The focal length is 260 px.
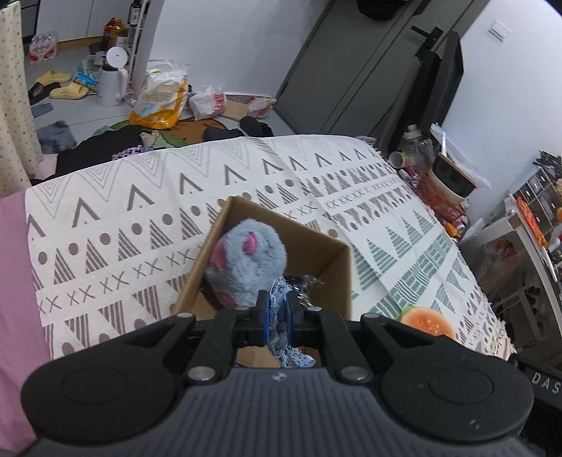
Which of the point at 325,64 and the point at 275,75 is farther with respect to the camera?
the point at 275,75

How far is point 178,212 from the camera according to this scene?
1.074 ft

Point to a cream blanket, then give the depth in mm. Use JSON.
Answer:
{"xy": [148, 211], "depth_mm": 307}

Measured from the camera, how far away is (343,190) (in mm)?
513

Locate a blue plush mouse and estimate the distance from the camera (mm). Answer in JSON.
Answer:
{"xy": [246, 260], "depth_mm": 245}

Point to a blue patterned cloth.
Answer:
(281, 330)

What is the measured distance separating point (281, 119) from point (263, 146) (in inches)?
45.02

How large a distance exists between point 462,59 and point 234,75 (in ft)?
3.583

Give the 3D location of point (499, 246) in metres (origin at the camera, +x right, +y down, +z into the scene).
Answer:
(0.847, 0.046, 0.738)

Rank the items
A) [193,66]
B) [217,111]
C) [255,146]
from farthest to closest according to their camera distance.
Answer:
1. [217,111]
2. [193,66]
3. [255,146]

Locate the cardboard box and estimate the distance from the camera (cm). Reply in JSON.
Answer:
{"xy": [316, 246], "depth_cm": 29.2}

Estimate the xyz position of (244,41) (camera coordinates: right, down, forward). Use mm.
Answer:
(-168, -957, 1033)

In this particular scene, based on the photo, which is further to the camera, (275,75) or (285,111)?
(285,111)

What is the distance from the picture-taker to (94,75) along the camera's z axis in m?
0.874

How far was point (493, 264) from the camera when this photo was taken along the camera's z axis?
28.79 inches

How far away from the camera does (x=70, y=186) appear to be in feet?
0.872

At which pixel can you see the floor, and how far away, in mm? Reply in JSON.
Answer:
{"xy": [88, 116], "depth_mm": 859}

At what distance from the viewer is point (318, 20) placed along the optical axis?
1105 mm

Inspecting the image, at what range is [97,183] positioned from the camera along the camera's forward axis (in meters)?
0.289

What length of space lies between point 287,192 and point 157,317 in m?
0.283

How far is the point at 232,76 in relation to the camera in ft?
3.907

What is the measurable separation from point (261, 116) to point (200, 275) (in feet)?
4.402
